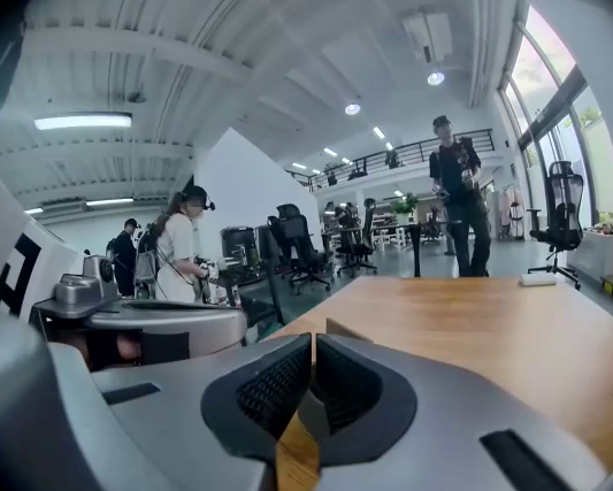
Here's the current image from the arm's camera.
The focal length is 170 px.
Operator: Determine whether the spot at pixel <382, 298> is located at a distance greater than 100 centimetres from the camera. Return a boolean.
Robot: False
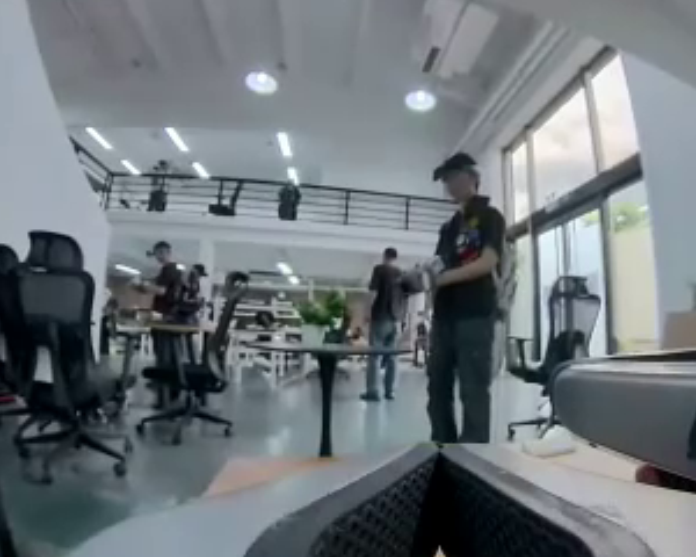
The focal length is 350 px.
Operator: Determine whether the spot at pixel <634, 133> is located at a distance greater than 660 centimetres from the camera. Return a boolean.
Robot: False
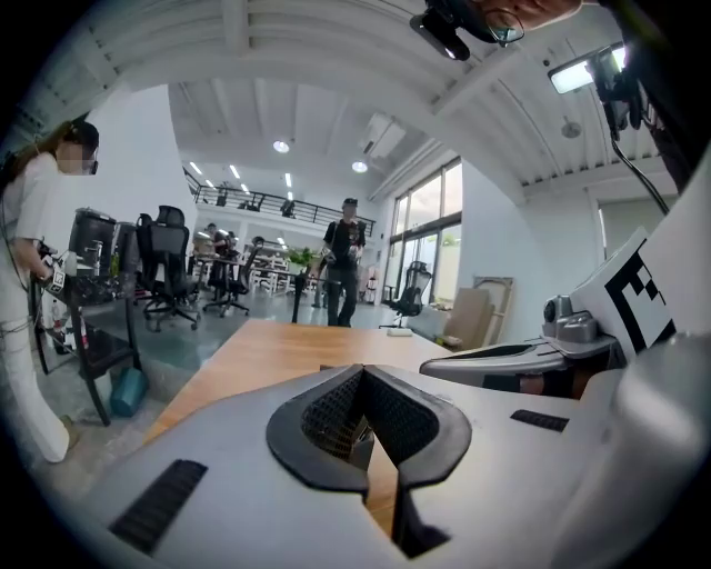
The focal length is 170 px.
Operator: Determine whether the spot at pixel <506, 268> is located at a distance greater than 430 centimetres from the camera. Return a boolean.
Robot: False
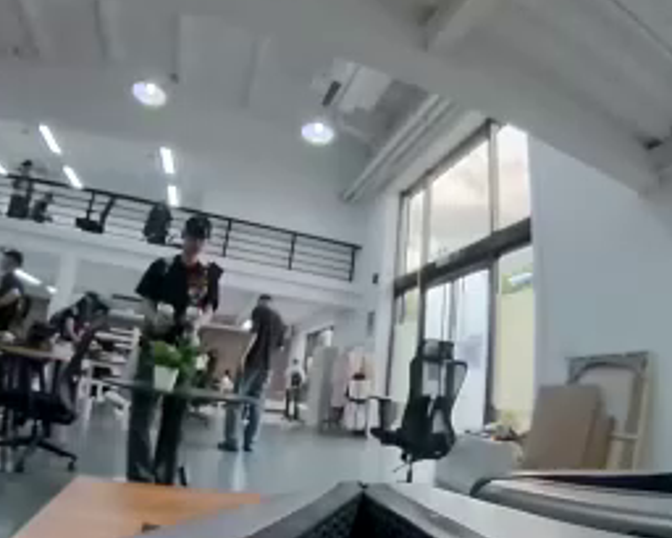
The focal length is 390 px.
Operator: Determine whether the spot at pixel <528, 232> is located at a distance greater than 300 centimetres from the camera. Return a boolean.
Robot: True
